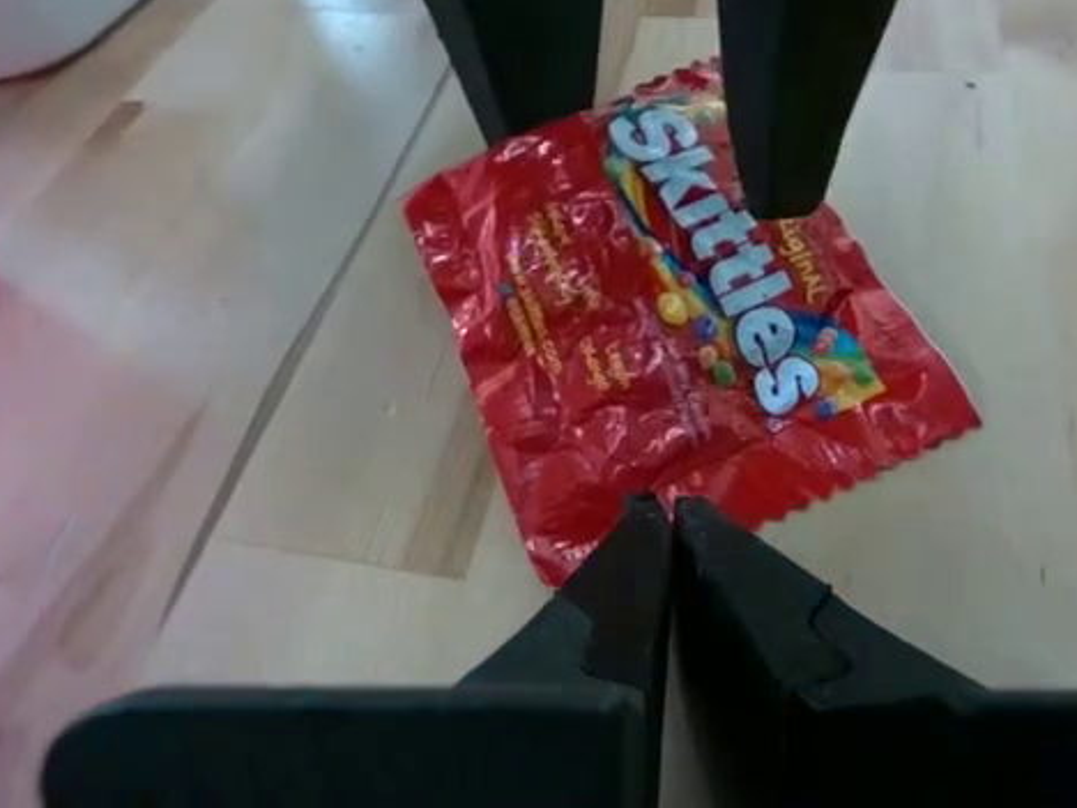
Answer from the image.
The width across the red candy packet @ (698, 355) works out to 6.8 cm.
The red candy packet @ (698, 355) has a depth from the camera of 11.3 cm.
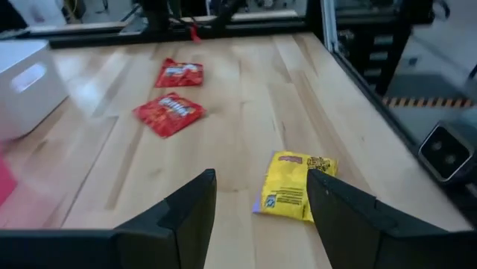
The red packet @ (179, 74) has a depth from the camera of 40.9 cm.
